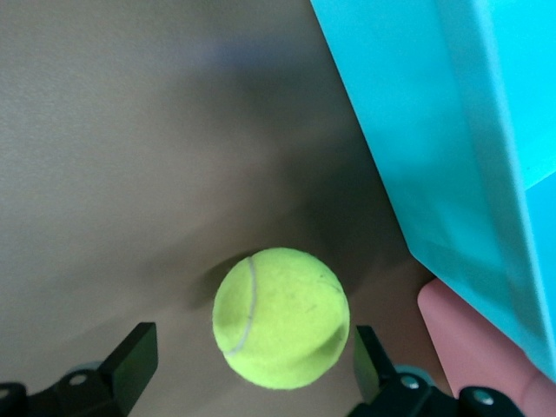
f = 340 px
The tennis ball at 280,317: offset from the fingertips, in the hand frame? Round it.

Right by 0 in / up by 1 in / back by 1 in.

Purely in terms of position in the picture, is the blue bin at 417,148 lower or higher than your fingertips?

Higher.

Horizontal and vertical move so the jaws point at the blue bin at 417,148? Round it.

Right by 3 in / up by 3 in.

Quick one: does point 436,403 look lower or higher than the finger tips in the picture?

Lower.

